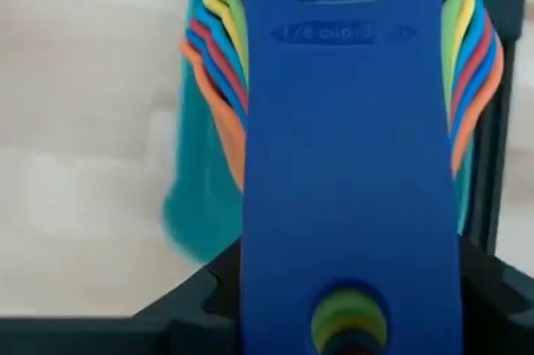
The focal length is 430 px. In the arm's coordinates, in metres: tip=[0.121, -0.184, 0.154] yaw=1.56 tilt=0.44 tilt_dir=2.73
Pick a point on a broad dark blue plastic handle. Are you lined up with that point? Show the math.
Broad dark blue plastic handle: at (351, 219)
Spot straight below the gripper: (262, 198)
Offset right in the picture ≈ -0.010 m, after correcting for the viewing angle (in raw pixels, the point is right of the landing spot)
Offset up in the picture ≈ 0.007 m, after correcting for the viewing angle (in raw pixels, the point is below the landing spot)
Picture right, in the arm's axes = (cos(yaw), sin(yaw)) = (cos(1.56), sin(1.56)) = (0.011, 1.000)
Picture up, in the arm's axes = (-sin(yaw), cos(yaw)) = (-1.000, 0.011)
Move = offset right · picture right + offset up · picture up = -0.010 · (0.011, 1.000) + 0.007 · (-1.000, 0.011) = (-0.007, -0.010) m
Target = tip + move = (0.121, -0.184) + (-0.007, -0.010) = (0.114, -0.194) m
Distance to move = √((-0.007)² + (-0.010)²) = 0.012 m
Lined up (within 0.02 m)? 0.012 < 0.02, so yes
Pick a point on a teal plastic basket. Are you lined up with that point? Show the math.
Teal plastic basket: at (203, 200)
Spot straight below the gripper: (262, 198)
Offset right in the picture ≈ -0.036 m
Offset up in the picture ≈ -0.001 m
Picture right, in the arm's axes = (cos(yaw), sin(yaw)) = (cos(1.56), sin(1.56)) = (0.011, 1.000)
Picture up, in the arm's axes = (-sin(yaw), cos(yaw)) = (-1.000, 0.011)
Move = offset right · picture right + offset up · picture up = -0.036 · (0.011, 1.000) + (-0.001) · (-1.000, 0.011) = (0.001, -0.036) m
Target = tip + move = (0.121, -0.184) + (0.001, -0.036) = (0.122, -0.220) m
Distance to move = √(0.001² + (-0.036)²) = 0.036 m
Lined up (within 0.02 m)? 0.036 ≥ 0.02, so no
